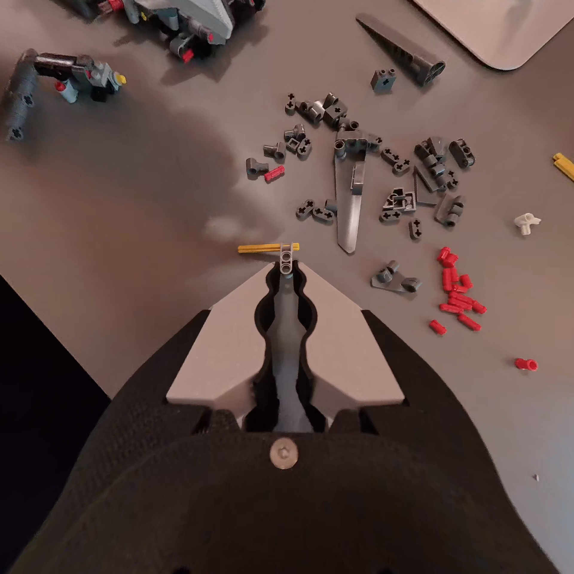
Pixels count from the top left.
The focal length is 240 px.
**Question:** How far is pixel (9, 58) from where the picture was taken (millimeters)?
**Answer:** 168 mm

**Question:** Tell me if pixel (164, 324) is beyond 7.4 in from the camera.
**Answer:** no

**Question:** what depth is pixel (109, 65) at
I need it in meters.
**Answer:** 0.161 m

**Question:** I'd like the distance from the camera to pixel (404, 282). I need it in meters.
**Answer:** 0.162 m

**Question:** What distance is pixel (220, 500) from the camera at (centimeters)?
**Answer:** 4.3 cm

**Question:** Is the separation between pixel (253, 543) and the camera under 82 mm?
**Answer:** yes

